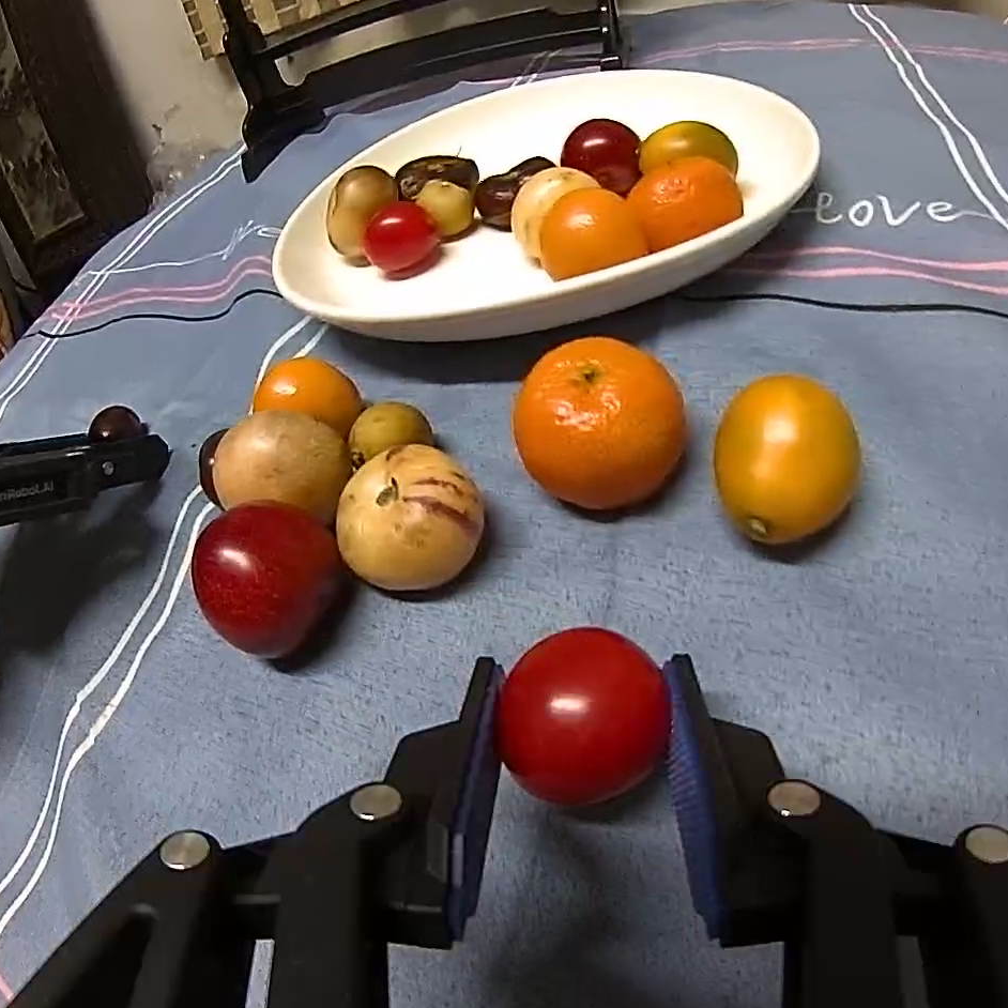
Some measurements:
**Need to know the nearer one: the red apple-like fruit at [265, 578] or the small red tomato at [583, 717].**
small red tomato

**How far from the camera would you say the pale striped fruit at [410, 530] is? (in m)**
0.155

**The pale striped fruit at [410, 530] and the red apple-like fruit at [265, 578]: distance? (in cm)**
3.8

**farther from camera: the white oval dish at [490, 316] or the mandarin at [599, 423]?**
white oval dish

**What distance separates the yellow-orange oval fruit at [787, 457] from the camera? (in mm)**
138

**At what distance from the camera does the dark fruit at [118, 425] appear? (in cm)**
24.1

